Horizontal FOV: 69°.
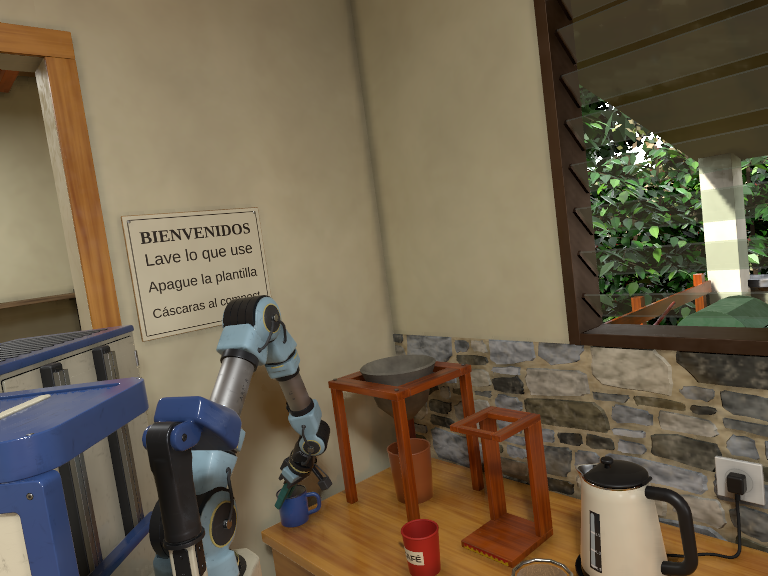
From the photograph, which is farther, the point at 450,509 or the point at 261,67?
the point at 261,67

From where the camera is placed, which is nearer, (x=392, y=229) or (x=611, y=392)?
(x=611, y=392)

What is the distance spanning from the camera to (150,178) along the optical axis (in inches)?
52.82

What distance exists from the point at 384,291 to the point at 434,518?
72.7 centimetres

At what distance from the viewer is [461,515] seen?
1.402 metres

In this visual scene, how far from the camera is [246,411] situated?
149.5 centimetres

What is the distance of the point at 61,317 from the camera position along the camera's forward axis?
127.32 inches

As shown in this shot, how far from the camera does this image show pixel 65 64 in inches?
47.84

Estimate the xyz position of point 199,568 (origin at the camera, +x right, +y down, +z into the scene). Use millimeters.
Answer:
(-233, 354, 698)

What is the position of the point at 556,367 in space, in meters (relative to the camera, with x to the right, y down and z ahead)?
(0.439, 0.202, 1.410)

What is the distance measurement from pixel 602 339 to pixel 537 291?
0.667 feet

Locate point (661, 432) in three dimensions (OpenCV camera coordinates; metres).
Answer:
(0.619, 0.322, 1.236)

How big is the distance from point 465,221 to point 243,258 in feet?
2.035

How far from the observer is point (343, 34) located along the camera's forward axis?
5.724ft

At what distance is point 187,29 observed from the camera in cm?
141.1

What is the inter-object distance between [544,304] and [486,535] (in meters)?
0.570

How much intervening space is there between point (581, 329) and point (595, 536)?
1.595ft

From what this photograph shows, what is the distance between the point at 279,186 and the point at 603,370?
987 mm

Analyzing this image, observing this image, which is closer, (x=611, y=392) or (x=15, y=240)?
(x=611, y=392)

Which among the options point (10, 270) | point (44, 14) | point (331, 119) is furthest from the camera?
point (10, 270)

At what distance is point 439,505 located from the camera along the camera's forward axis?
1469 mm

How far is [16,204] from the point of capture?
3.100 m

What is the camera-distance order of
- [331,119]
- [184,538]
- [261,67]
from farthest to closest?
[331,119]
[261,67]
[184,538]
